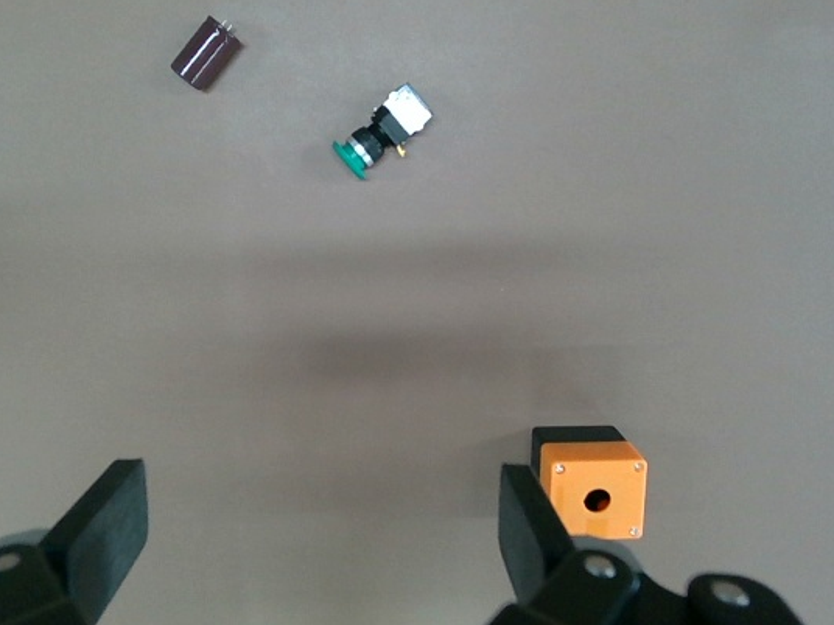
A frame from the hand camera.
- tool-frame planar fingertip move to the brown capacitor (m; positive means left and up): +0.11, +0.19
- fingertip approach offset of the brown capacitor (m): 0.32
